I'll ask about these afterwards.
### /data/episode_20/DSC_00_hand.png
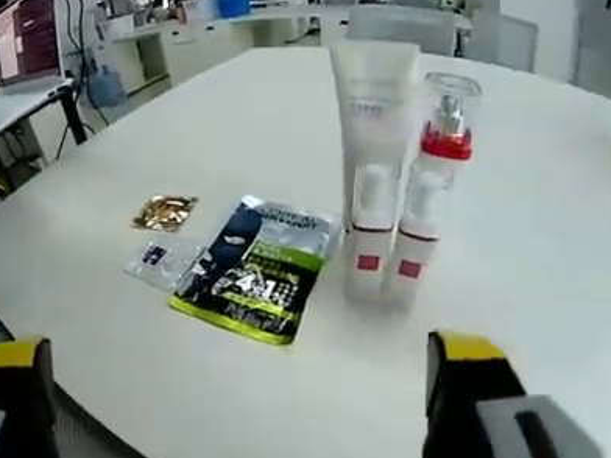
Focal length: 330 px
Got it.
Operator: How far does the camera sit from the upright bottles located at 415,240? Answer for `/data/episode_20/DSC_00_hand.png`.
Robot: 20.5 cm
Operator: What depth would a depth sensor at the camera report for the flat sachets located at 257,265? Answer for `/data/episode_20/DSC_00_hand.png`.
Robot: 29.5 cm
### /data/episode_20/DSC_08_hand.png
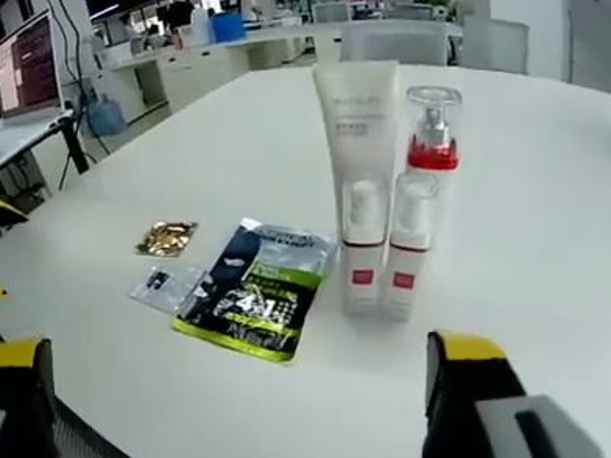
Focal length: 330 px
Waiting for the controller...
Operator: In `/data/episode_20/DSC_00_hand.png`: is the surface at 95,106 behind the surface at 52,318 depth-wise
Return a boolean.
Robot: true
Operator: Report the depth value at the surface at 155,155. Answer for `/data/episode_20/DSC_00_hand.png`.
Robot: 47.9 cm
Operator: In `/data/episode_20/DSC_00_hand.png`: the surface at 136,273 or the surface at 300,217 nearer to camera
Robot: the surface at 136,273
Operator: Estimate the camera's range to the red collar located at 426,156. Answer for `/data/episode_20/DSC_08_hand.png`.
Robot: 21.1 cm
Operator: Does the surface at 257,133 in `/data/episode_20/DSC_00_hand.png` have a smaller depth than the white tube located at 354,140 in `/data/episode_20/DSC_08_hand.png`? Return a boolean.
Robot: false
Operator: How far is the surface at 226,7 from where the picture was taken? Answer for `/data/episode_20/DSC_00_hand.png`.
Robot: 231.9 cm
